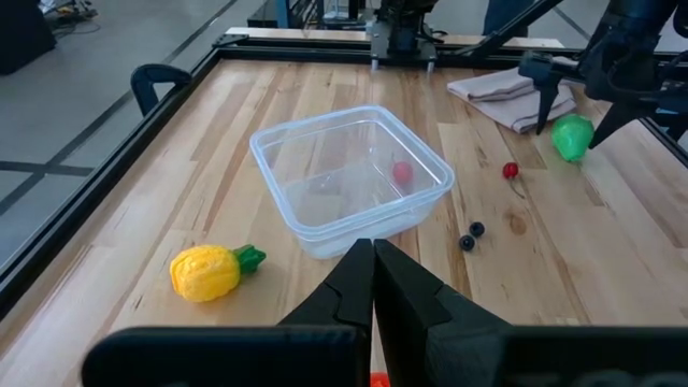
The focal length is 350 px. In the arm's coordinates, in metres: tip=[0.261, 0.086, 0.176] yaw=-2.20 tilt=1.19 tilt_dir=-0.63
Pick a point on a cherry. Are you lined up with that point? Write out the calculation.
Cherry: pixel (511, 170)
Where the gripper would land if lowered vertically: below the image
Gap right in the image ≈ 0.190 m
Gap up in the image ≈ 0.271 m
Image right, in the arm's axes = (cos(yaw), sin(yaw)) = (cos(-2.20), sin(-2.20)) = (-0.589, -0.808)
Image up, in the arm's axes = (-sin(yaw), cos(yaw)) = (0.808, -0.589)
Move = gap right · image right + gap up · image up = 0.190 · (-0.589, -0.808) + 0.271 · (0.808, -0.589) = (0.107, -0.313) m
Target = tip + move = (0.261, 0.086) + (0.107, -0.313) = (0.368, -0.227) m
Distance to move = √(0.107² + (-0.313)²) = 0.331 m
Lined up (within 0.02 m)? 0.331 ≥ 0.02, so no
